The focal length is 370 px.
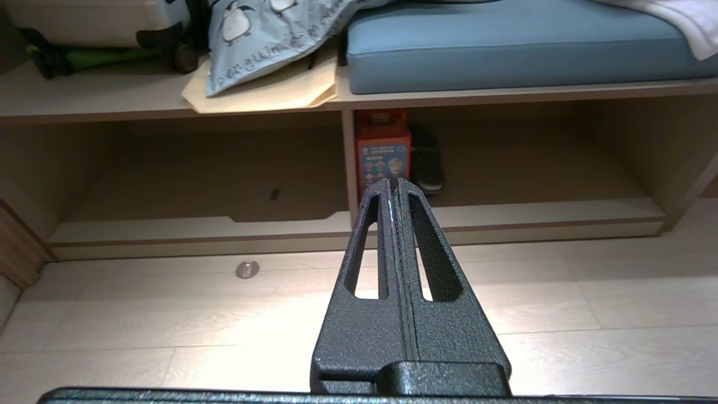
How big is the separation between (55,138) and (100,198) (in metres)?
0.19

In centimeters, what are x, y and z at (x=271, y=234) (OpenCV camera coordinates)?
(-22.4, 7.9, 92.0)

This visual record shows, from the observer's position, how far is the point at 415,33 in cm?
66.5

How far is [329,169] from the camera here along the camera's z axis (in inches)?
42.90

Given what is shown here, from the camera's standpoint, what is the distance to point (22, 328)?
83.8cm

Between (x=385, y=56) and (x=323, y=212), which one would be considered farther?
(x=323, y=212)

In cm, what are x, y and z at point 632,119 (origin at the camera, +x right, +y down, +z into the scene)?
(75.6, -23.1, 101.4)

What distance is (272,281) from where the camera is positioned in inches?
35.58

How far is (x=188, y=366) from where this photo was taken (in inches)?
29.98

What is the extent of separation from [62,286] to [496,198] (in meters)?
1.14

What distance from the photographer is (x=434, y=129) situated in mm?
1199

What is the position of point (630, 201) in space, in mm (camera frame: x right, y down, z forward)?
(701, -3, 948)

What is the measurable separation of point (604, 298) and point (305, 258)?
2.335ft

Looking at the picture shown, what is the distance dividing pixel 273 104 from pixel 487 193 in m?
0.61

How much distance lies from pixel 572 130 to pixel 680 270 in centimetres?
49.7

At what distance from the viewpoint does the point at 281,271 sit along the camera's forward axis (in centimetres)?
92.1

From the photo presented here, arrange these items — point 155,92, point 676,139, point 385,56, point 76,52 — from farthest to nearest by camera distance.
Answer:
point 676,139 > point 76,52 > point 155,92 > point 385,56

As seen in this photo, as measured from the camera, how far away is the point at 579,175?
1023mm

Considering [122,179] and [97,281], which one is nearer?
[97,281]

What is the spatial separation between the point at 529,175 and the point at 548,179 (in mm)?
51

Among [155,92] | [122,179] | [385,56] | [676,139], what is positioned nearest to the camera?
[385,56]

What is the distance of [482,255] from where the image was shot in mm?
935

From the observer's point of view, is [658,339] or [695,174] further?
[695,174]
